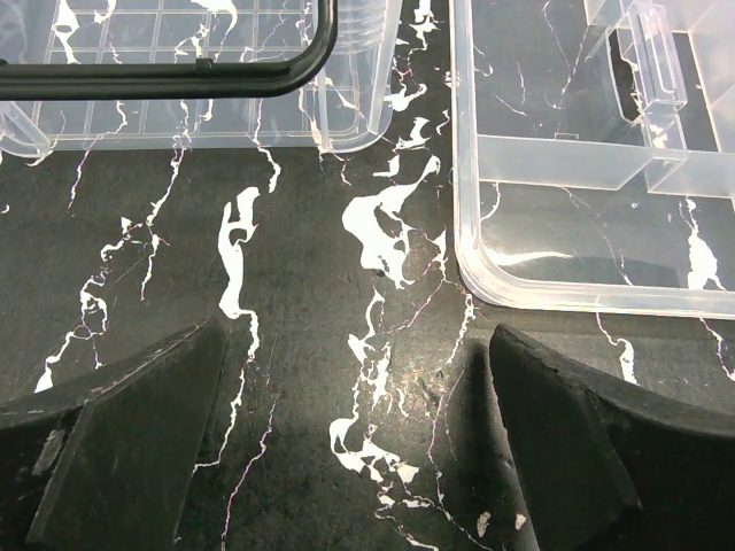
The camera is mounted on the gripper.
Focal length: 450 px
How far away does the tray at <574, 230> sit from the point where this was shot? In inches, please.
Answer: roughly 6.9 in
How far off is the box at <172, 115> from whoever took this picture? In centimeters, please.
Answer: roughly 18.5 cm
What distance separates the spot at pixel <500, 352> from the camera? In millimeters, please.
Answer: roughly 138 mm
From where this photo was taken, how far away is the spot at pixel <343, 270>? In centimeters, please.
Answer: roughly 16.5 cm
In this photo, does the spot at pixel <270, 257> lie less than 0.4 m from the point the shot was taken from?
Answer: yep
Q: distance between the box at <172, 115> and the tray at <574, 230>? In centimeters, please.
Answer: roughly 16.9 cm
